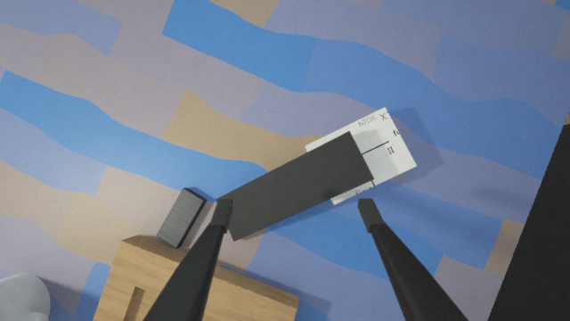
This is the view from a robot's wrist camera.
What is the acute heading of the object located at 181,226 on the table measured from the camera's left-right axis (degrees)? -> 60 deg
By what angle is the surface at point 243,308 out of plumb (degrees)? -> 90 deg
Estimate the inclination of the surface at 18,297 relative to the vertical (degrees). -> 0 deg
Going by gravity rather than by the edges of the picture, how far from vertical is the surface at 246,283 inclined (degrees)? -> 1 deg
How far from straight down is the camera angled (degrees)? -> 7 deg
